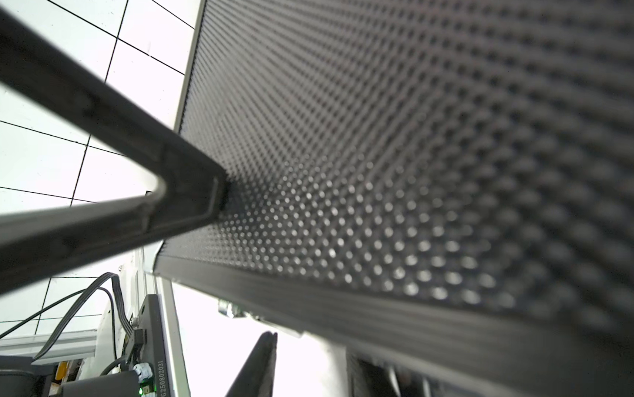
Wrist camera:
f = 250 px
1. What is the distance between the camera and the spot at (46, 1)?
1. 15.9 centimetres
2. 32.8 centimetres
2. 32.8 centimetres
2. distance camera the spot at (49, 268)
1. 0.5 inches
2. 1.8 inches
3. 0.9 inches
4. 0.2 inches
2. 1.8 inches
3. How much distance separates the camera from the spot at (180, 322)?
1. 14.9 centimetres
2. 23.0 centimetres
2. 23.0 centimetres
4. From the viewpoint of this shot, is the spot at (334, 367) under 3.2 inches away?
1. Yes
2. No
2. No
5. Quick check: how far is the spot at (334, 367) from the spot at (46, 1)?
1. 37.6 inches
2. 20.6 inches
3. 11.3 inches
2. 20.6 inches
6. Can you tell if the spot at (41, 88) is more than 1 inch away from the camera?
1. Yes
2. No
1. Yes
